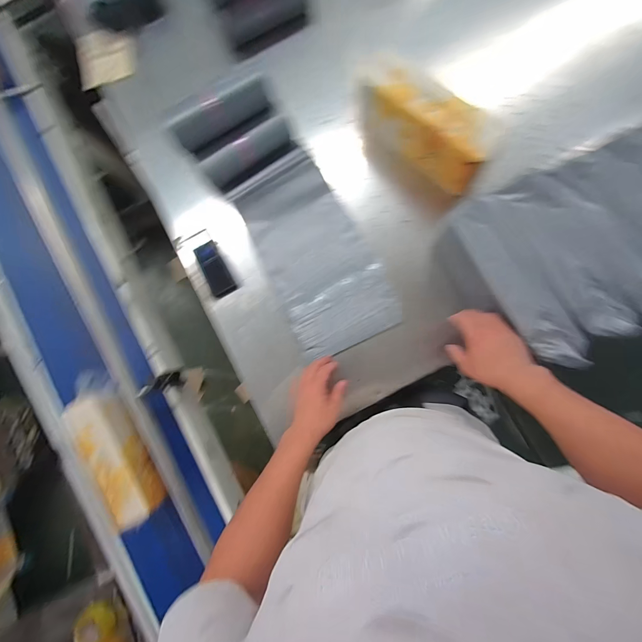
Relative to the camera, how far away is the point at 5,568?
123.1cm

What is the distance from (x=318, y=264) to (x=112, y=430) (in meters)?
0.655

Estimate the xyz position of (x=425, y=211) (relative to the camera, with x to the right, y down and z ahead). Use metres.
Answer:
(0.244, -0.256, 0.706)

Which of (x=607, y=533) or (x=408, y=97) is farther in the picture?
(x=408, y=97)

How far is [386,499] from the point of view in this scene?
0.275m

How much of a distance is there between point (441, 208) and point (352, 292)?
285mm

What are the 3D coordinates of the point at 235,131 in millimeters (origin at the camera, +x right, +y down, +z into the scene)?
(-192, -424, 677)

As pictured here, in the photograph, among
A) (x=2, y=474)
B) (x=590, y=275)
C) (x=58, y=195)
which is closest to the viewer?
(x=590, y=275)

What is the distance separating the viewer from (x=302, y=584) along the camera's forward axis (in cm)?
23.9

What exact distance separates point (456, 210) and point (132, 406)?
2.880 feet

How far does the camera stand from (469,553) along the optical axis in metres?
0.204

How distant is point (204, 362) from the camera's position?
1.543 metres

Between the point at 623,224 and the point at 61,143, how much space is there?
137.9cm

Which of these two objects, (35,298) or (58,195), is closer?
(58,195)

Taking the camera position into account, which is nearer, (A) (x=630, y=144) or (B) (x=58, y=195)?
(A) (x=630, y=144)

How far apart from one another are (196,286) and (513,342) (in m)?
0.652

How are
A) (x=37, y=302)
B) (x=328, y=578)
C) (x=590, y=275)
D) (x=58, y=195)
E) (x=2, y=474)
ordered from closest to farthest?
(x=328, y=578) → (x=590, y=275) → (x=58, y=195) → (x=37, y=302) → (x=2, y=474)

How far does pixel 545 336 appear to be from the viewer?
19.79 inches

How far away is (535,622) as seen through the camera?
15.6 cm

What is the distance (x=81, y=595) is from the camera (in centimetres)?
123.3

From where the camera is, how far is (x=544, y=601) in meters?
0.162

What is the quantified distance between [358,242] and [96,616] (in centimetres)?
174.2

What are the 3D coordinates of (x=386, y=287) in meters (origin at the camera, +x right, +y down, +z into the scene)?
(0.143, -0.072, 0.659)
